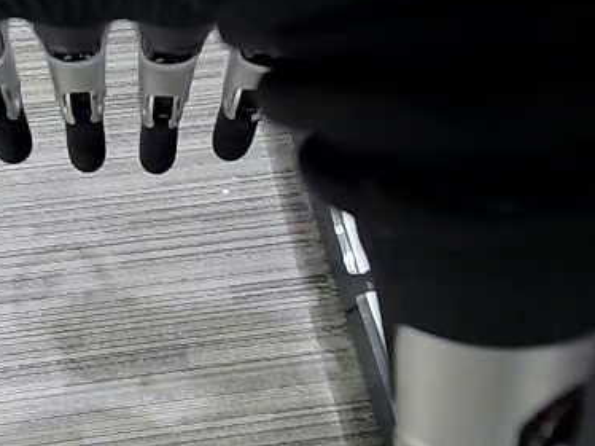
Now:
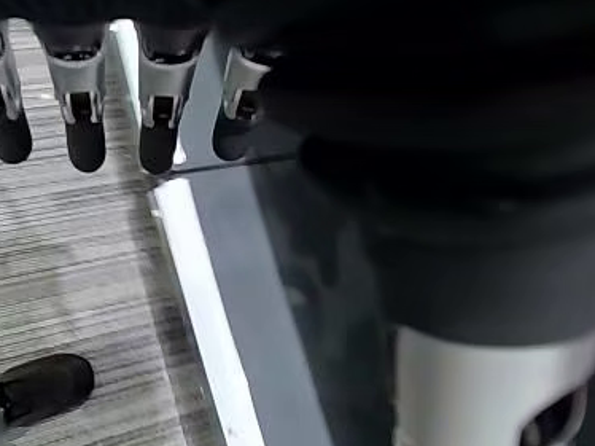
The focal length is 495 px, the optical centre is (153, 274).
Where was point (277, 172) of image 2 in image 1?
hidden
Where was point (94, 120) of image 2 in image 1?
on the gripper
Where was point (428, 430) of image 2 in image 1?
on the gripper
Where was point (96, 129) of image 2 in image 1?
on the gripper
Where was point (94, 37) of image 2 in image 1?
on the gripper
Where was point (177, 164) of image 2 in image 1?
hidden
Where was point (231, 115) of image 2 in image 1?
on the gripper
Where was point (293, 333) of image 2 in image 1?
out of view
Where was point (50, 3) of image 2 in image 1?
on the gripper
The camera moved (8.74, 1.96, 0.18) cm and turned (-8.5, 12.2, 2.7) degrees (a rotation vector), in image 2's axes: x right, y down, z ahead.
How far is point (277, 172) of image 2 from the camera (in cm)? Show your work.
Match in image 1: hidden, so can't triangulate
Depth by eye ≈ 53.8 cm
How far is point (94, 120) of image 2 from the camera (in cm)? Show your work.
Match in image 1: it moves with the camera, so can't triangulate
Depth by eye ≈ 18.5 cm
